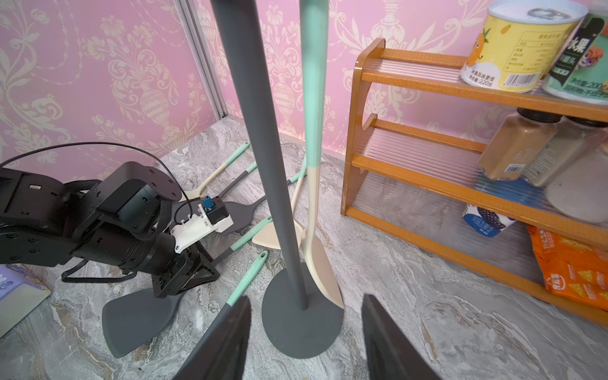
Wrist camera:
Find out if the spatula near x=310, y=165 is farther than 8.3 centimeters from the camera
yes
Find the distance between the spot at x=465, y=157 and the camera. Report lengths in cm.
36.8 centimeters
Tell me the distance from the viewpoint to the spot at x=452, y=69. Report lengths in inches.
11.2 inches
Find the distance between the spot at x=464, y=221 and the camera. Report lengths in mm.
454 millimeters
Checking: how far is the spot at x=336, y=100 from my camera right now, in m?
0.556 meters
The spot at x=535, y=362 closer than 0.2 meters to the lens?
no
